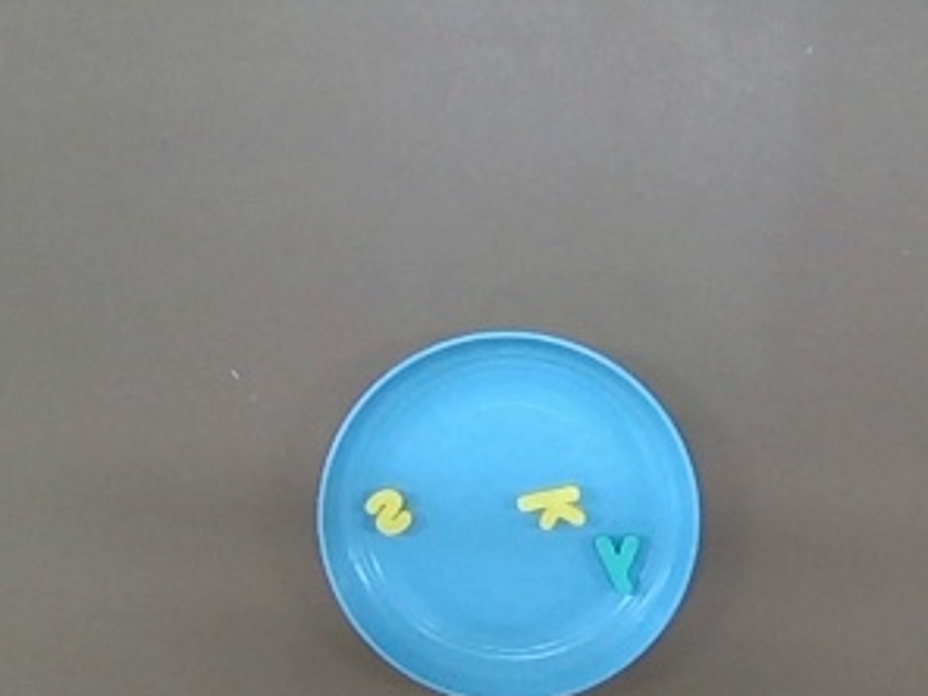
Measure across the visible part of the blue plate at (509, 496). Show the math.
Physical size ≈ 19.7 cm
Edge pixels: (321, 518), (697, 518)
Size in pixels = 697 − 321 = 376 px
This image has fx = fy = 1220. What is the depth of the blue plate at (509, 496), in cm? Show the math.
Distance from the camera = focal length × physical size ÷ size in pixels = 1220 × 19.7 ÷ 376 = 63.9 cm
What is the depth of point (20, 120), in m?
0.635
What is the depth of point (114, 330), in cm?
64.7
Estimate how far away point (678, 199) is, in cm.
63.9
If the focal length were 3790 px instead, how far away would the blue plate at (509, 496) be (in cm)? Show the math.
Distance from the camera = focal length × physical size ÷ size in pixels = 3790 × 19.7 ÷ 376 = 198.6 cm
